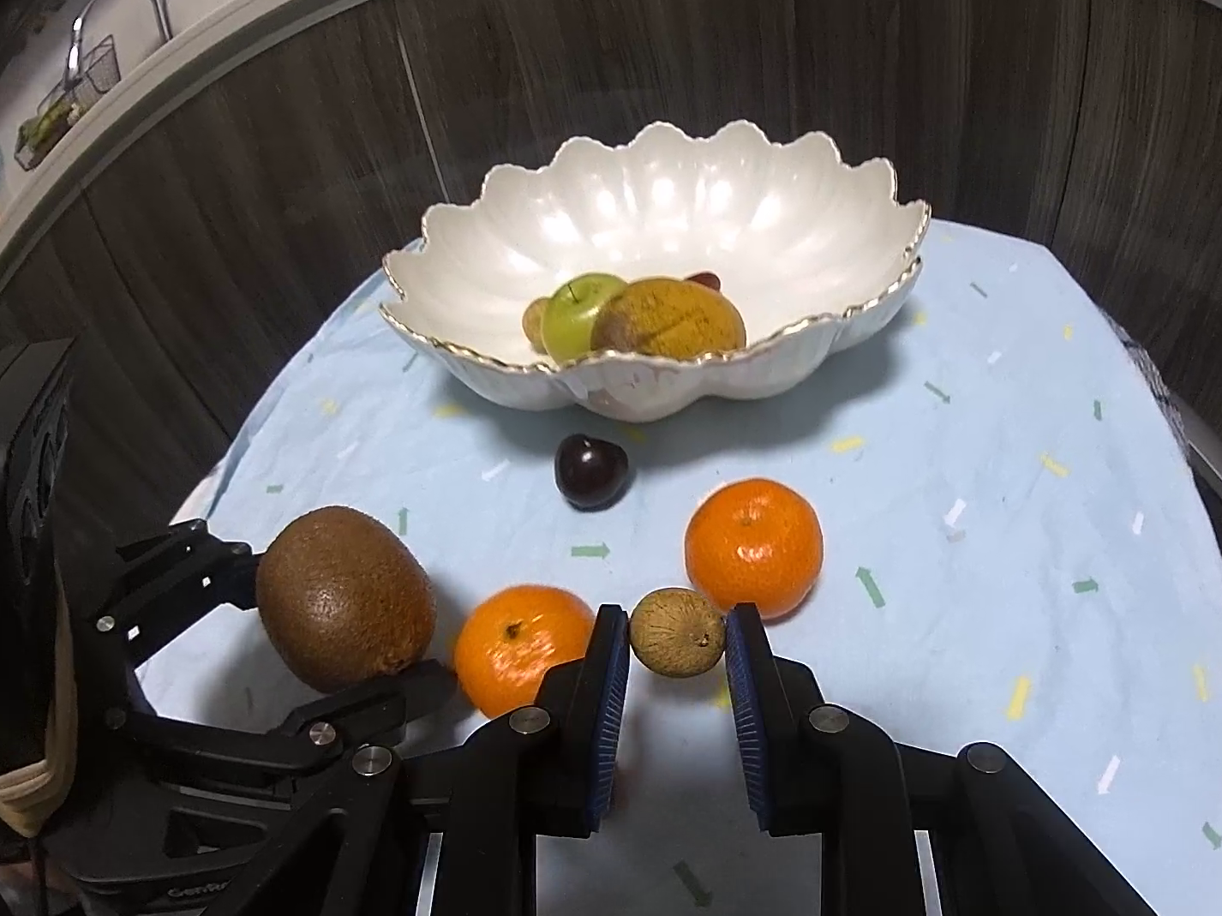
Q: Would choosing the brown kiwi at (346, 601) be an error if the request was for whichever of the brown kiwi at (346, 601) and the dark fruit at (589, 469) is further right in the image? Return JSON.
A: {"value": "yes"}
Q: With depth measured from the camera, does `depth(the brown kiwi at (346, 601)) > depth(the dark fruit at (589, 469))` hold? Return JSON.
A: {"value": "no"}
